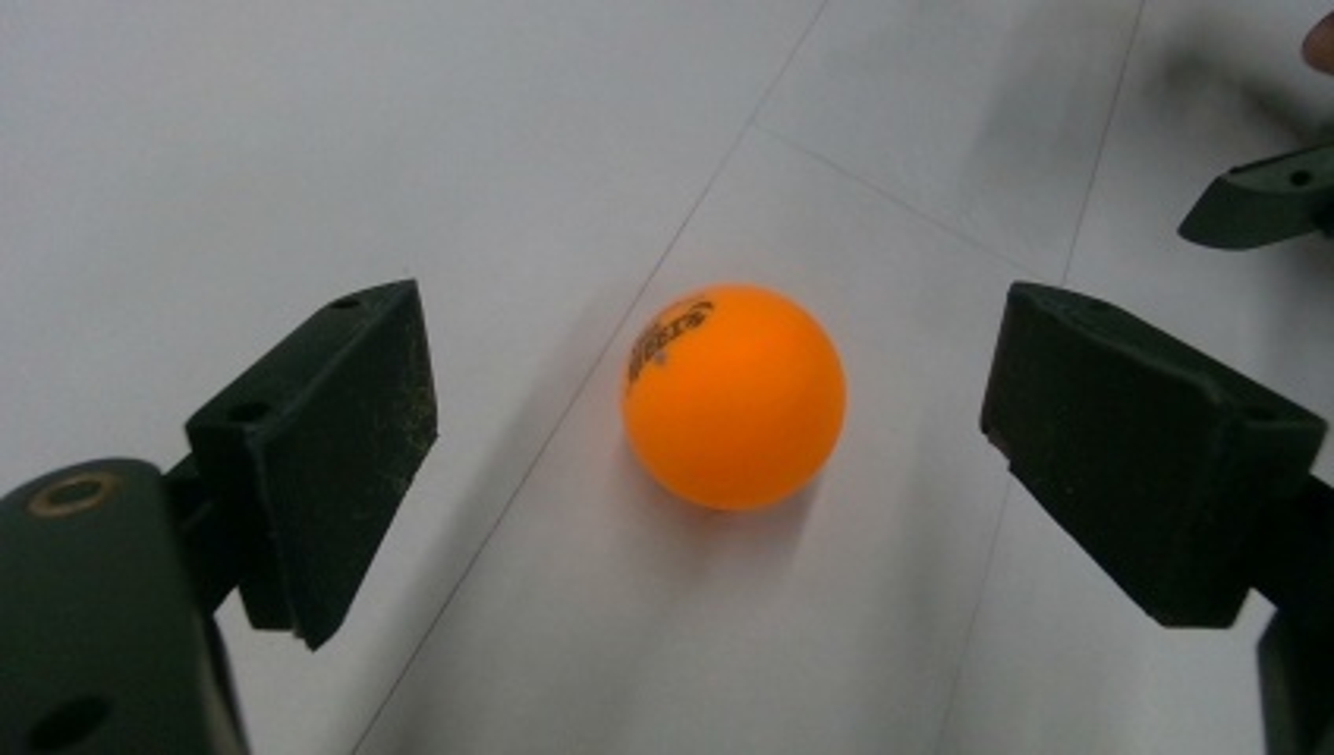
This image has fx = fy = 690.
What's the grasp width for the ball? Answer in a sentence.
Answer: To fit around the ball, the fingers should spread 3.8 cm.
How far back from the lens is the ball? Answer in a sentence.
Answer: From the lens, the ball is about 10.6 cm away.
